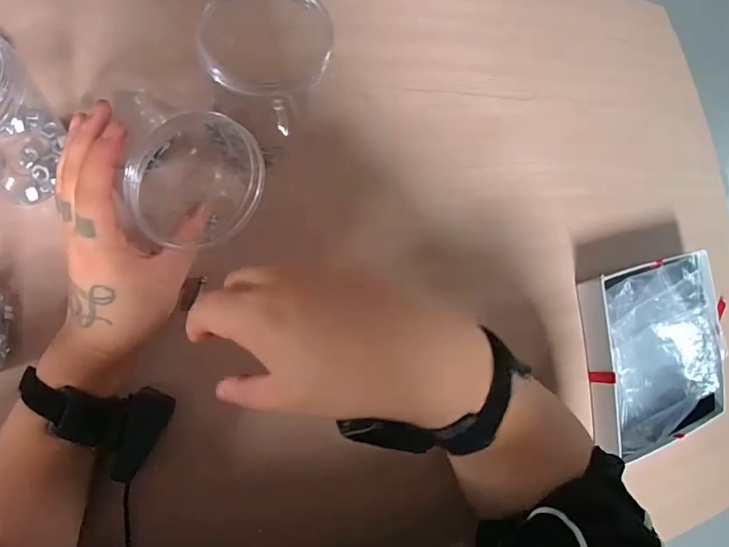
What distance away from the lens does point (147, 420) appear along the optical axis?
0.35 m

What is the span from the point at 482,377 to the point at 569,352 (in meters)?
0.26

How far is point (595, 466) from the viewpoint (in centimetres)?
35.1

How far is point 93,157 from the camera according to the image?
0.879 feet

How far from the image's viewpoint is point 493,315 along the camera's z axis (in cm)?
47.4

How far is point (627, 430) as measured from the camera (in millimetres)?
480

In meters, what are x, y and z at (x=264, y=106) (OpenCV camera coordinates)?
(-0.080, -0.141, 0.434)

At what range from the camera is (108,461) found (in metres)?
0.34

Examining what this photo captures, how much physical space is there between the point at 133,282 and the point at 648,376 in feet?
1.59

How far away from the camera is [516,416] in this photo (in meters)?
0.34

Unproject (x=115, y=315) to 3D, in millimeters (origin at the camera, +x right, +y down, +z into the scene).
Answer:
(-158, 28, 317)

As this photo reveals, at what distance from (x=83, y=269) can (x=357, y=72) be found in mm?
298

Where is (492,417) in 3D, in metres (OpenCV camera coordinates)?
(0.072, 0.075, 0.278)

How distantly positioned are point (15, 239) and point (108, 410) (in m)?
0.17

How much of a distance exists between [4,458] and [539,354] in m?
0.45

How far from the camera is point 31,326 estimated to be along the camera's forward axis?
36.6 centimetres

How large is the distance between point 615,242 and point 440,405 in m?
0.35

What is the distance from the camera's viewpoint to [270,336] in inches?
10.33
